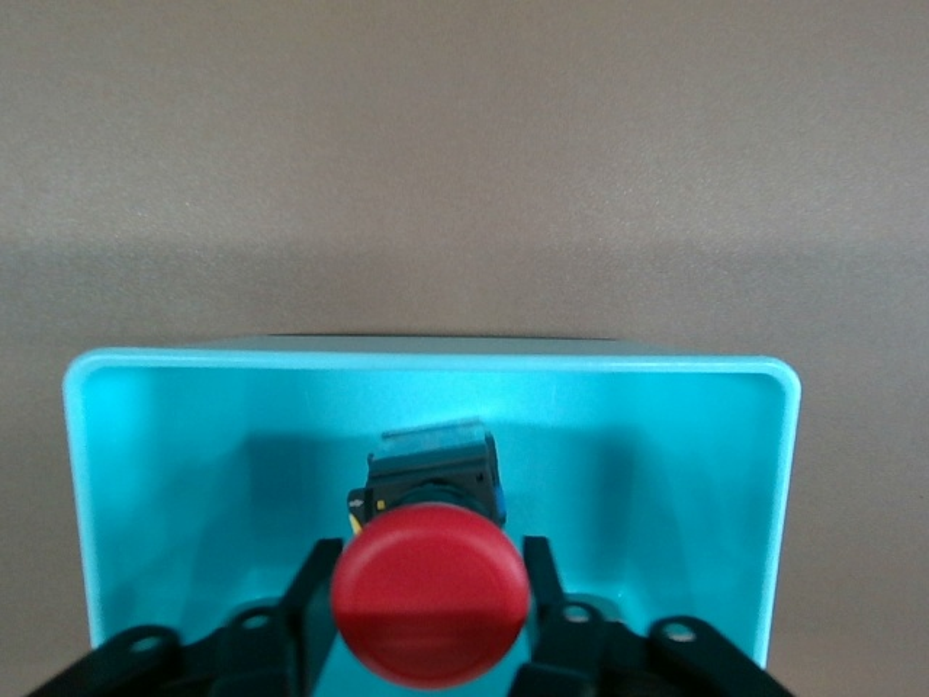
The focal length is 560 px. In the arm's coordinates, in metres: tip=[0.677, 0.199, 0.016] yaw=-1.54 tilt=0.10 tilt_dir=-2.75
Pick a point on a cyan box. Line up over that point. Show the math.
Cyan box: at (697, 465)
Spot straight below the gripper: (435, 524)
Error right in the picture ≈ 0.071 m
Error up in the picture ≈ 0.034 m
Picture right, in the arm's axes = (cos(yaw), sin(yaw)) = (cos(-1.54), sin(-1.54)) = (0.031, -1.000)
Picture up, in the arm's axes = (-sin(yaw), cos(yaw)) = (1.000, 0.031)
Move = error right * picture right + error up * picture up = 0.071 * (0.031, -1.000) + 0.034 * (1.000, 0.031) = (0.036, -0.070) m
Target = tip + move = (0.677, 0.199) + (0.036, -0.070) = (0.713, 0.129) m
Distance to move = sqrt(0.036^2 + (-0.070)^2) = 0.079 m
Lined up already (within 0.02 m)? 0.079 >= 0.02, so no
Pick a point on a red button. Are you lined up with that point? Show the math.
Red button: at (431, 610)
Spot straight below the gripper: (435, 524)
Error right in the picture ≈ 0.002 m
Error up in the picture ≈ 0.021 m, after correcting for the viewing angle (in raw pixels, the point is below the landing spot)
Picture right, in the arm's axes = (cos(yaw), sin(yaw)) = (cos(-1.54), sin(-1.54)) = (0.031, -1.000)
Picture up, in the arm's axes = (-sin(yaw), cos(yaw)) = (1.000, 0.031)
Move = error right * picture right + error up * picture up = 0.002 * (0.031, -1.000) + 0.021 * (1.000, 0.031) = (0.021, -0.001) m
Target = tip + move = (0.677, 0.199) + (0.021, -0.001) = (0.698, 0.198) m
Distance to move = sqrt(0.021^2 + (-0.001)^2) = 0.021 m
Lined up (within 0.02 m)? 0.021 >= 0.02, so no
